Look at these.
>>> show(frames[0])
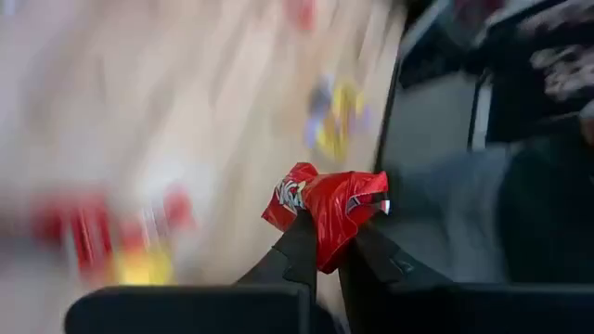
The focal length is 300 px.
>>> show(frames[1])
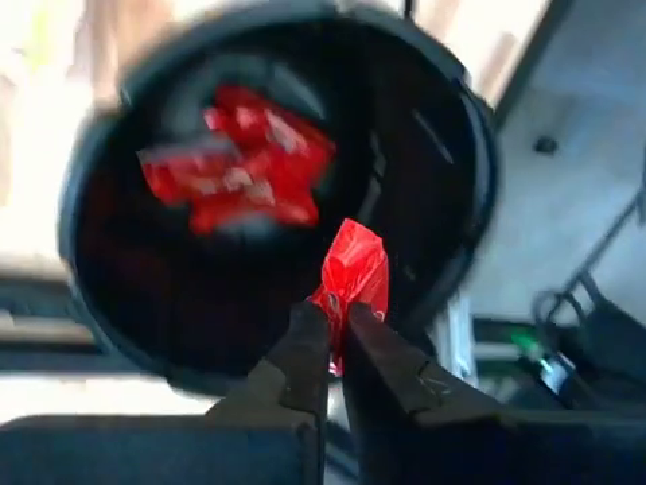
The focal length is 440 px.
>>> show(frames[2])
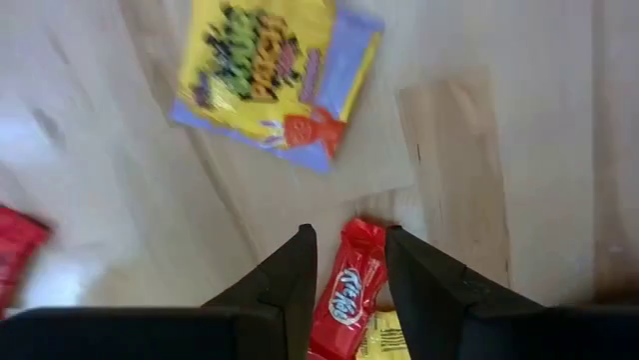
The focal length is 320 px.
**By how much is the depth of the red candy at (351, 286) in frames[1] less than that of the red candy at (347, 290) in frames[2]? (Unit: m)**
0.076

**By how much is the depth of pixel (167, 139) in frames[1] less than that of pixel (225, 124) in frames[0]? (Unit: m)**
0.170

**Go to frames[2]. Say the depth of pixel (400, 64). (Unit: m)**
0.149

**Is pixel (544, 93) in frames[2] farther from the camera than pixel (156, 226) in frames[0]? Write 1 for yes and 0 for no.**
0

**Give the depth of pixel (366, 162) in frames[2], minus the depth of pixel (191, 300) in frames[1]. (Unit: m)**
-0.064

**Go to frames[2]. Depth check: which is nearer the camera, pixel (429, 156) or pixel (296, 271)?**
pixel (296, 271)

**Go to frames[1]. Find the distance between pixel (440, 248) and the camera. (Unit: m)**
0.227

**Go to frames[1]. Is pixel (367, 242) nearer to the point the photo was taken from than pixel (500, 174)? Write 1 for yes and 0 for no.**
1

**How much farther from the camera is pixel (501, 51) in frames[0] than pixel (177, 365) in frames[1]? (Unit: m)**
0.563

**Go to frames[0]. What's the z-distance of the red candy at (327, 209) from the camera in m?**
0.091

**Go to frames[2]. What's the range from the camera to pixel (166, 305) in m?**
0.211

